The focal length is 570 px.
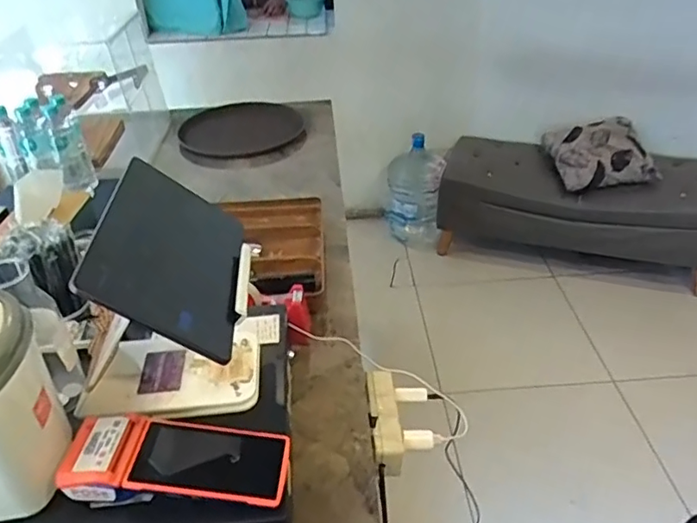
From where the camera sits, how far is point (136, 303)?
505 mm

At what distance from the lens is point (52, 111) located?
46.19 inches

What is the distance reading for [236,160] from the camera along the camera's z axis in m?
1.382

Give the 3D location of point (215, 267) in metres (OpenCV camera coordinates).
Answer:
(-0.145, 0.007, 0.627)

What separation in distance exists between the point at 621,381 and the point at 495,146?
1056 mm

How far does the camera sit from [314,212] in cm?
115.6

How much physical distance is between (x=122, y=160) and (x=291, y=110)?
1.565 ft

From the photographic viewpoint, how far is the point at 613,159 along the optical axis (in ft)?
7.712

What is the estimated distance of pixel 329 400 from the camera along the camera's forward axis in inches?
31.46

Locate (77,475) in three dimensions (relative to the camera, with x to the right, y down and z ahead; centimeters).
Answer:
(-26.1, 20.6, 55.2)

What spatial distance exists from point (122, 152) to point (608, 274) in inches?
78.43

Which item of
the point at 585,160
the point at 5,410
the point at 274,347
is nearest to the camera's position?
the point at 5,410

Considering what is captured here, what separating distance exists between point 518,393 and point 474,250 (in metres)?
0.793

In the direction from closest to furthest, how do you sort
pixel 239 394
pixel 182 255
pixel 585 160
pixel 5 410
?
pixel 5 410
pixel 182 255
pixel 239 394
pixel 585 160

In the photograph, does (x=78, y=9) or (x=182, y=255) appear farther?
(x=78, y=9)

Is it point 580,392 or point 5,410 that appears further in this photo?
point 580,392

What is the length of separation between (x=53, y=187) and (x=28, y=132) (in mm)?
223

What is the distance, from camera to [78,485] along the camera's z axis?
555 millimetres

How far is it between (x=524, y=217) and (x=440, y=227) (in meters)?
0.362

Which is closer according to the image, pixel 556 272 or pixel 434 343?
pixel 434 343

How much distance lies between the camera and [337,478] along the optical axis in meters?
0.705

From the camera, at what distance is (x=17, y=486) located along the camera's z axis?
0.536 meters

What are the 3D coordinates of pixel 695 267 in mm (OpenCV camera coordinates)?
(1439, 27, 2382)
